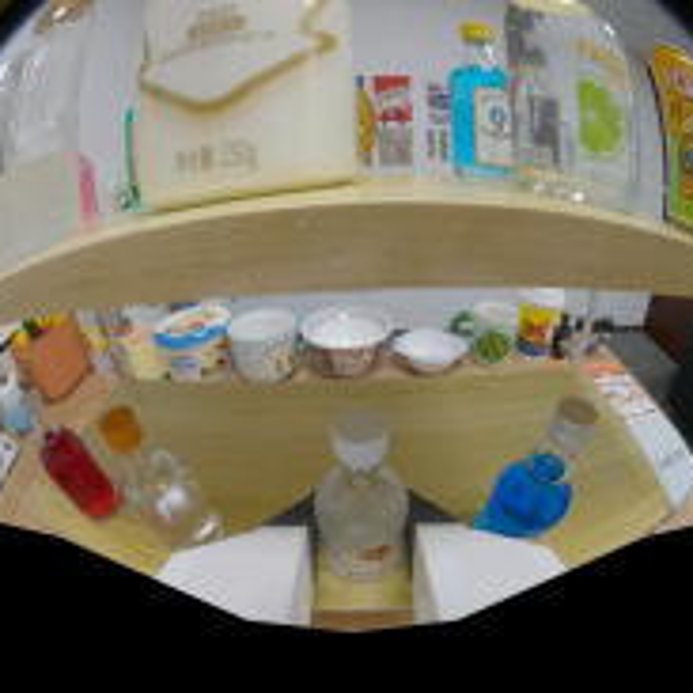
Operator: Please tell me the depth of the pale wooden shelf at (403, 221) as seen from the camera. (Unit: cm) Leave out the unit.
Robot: 3.6
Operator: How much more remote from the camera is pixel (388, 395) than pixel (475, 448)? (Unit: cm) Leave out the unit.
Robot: 5.8
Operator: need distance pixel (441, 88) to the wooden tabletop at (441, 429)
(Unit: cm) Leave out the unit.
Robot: 189.7
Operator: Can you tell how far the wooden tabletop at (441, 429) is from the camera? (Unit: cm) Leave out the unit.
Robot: 23.0
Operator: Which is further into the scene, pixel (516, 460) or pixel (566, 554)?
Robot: pixel (516, 460)
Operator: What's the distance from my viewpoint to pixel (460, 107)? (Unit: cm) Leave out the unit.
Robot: 12.3
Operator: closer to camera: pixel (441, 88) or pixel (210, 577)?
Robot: pixel (210, 577)
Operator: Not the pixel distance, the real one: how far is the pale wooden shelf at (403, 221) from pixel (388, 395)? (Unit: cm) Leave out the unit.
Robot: 24.0
